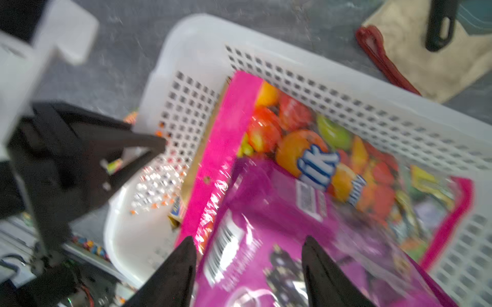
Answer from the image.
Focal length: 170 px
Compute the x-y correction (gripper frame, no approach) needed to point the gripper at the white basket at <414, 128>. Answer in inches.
right by 5.1, then up by 1.7

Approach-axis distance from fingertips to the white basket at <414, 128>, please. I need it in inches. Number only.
2.5

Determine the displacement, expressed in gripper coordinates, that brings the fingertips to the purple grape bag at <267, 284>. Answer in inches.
right by 0.6, then down by 1.8, then forward by 0.3

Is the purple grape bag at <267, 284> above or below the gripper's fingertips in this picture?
below

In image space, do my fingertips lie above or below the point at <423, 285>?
above

